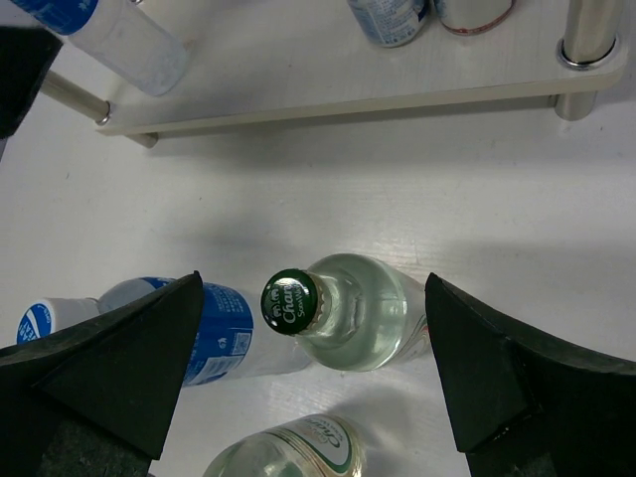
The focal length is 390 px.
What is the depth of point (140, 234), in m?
0.47
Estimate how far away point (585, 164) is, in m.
0.27
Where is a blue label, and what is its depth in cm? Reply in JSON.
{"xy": [65, 17], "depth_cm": 30.4}
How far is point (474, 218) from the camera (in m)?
0.30
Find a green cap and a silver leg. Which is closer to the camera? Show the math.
Green cap: pixel (290, 293), depth: about 15.9 cm
Silver leg: pixel (588, 40), depth: about 20.8 cm
Comparison: 15.9 < 20.8
Closer: green cap
